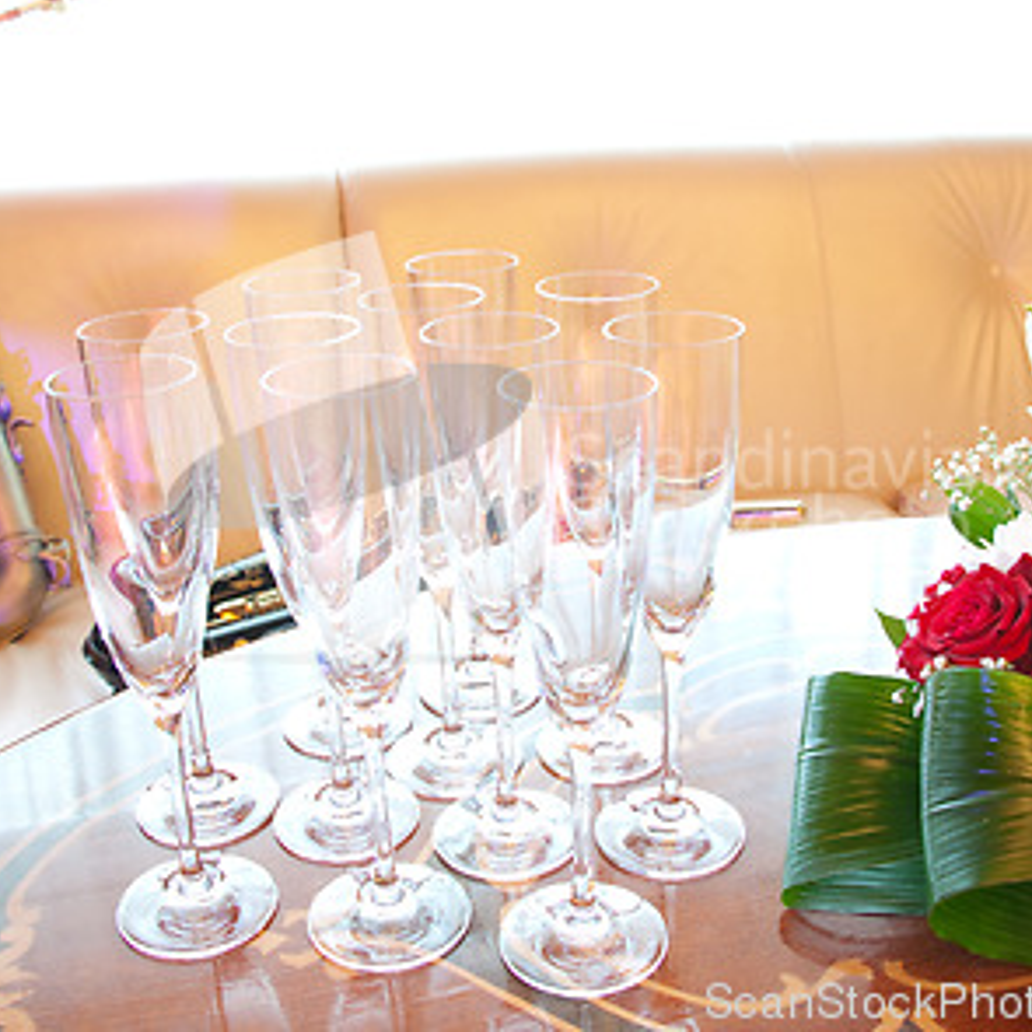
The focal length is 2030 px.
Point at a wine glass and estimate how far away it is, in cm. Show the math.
Pixel: (585, 648)
Edges: (578, 991), (592, 362)
Apparent span = √((592 − 578)² + (991 − 362)²) = 629 px
Real span ≈ 25.6 cm
Depth = focal length × real span ÷ apparent span = 2030 × 25.6 ÷ 629 = 82.6 cm
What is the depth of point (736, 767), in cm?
102.4
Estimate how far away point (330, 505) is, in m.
0.835
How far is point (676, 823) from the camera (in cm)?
95.4
